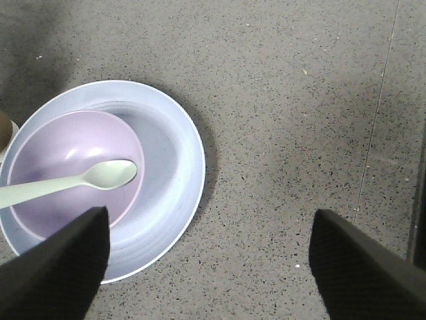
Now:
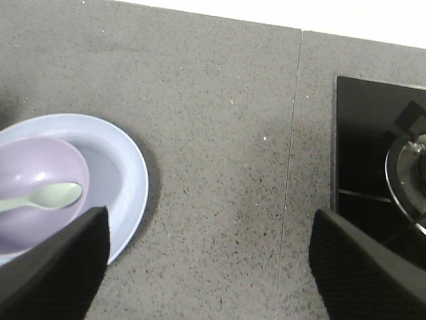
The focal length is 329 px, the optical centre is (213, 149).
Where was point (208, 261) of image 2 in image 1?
[264, 260]
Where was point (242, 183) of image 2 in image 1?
[309, 175]
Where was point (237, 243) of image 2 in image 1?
[297, 243]
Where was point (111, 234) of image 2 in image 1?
[164, 219]
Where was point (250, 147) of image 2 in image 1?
[322, 131]
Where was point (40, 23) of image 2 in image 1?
out of view
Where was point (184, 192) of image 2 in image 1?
[242, 179]
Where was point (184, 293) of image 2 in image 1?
[237, 291]
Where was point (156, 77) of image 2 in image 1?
[218, 36]
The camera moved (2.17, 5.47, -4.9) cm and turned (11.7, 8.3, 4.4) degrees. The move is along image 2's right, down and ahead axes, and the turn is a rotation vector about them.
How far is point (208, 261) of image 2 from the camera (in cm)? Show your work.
Match in image 1: (264, 260)
Lens distortion: small
With the camera's turn undone = (264, 260) rotated by (-11.7, -8.3, -4.4) degrees = (230, 336)
Parallax in y = 336 - 261 = 75 px
Pixels from centre = 336 - 149 = 187 px
Depth = (focal length * move down - pixels from centre * move ahead) / parallax = (329 * 5.47 - 187 * (-4.9)) / 75 = (1799.63 - (-916.3)) / 75 = 2715.93 / 75 = 36.2 cm
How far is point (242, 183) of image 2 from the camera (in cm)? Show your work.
Match in image 1: (309, 175)
Lens distortion: small
With the camera's turn undone = (309, 175) rotated by (-11.7, -8.3, -4.4) degrees = (266, 237)
Parallax in y = 237 - 183 = 54 px
Pixels from centre = 237 - 149 = 88 px
Depth = (focal length * move down - pixels from centre * move ahead) / parallax = (329 * 5.47 - 88 * (-4.9)) / 54 = (1799.63 - (-431.2)) / 54 = 2230.83 / 54 = 41.3 cm
